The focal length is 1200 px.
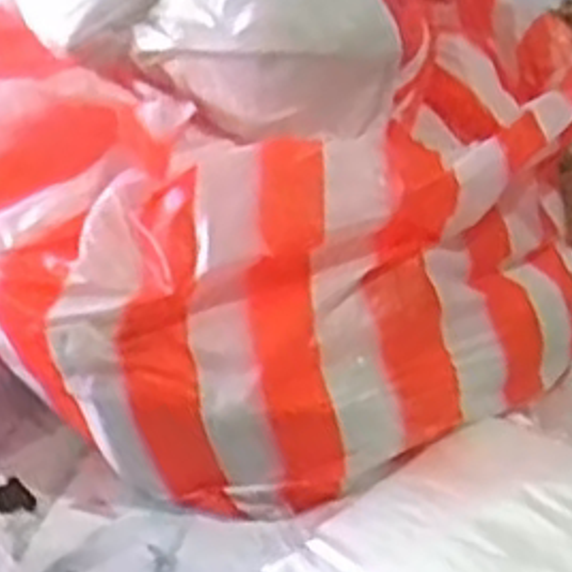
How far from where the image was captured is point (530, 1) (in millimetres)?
1232

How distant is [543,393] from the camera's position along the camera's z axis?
26.76 inches

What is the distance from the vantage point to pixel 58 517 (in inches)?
25.97

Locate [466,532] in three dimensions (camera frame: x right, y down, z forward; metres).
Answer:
(0.092, 0.126, 0.602)

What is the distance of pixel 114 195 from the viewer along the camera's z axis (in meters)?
0.64

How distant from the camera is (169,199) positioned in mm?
631

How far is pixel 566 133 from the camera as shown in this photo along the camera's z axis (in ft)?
2.17

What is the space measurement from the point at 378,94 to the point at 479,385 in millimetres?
169

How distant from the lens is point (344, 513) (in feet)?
2.03

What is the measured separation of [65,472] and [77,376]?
0.08m

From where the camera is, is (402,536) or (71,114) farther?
(71,114)

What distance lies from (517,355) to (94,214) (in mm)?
243

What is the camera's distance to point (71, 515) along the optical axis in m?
0.66

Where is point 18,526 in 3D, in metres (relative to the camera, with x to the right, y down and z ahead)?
(-0.144, 0.130, 0.655)

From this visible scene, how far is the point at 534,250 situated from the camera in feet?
2.25

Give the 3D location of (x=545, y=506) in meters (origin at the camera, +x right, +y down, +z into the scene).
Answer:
(0.133, 0.114, 0.601)

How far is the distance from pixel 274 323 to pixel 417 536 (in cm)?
13.2

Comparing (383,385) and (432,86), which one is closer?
(383,385)

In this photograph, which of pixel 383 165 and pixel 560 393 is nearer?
pixel 383 165

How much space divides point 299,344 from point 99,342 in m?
0.10

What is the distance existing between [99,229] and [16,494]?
0.520 ft
